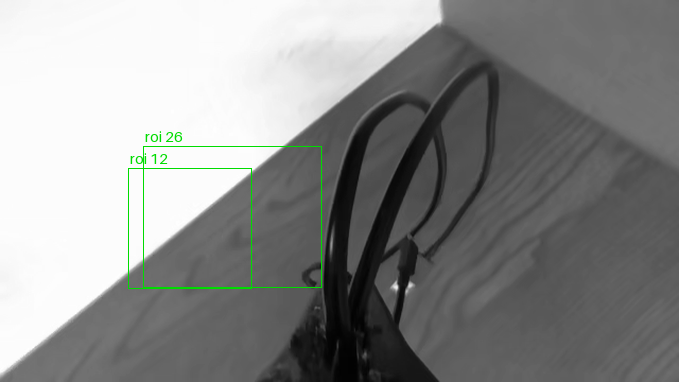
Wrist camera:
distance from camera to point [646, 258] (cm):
35.0
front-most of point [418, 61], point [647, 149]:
point [647, 149]
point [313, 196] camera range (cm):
49.8
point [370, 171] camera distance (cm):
48.5
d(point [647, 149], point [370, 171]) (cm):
32.2
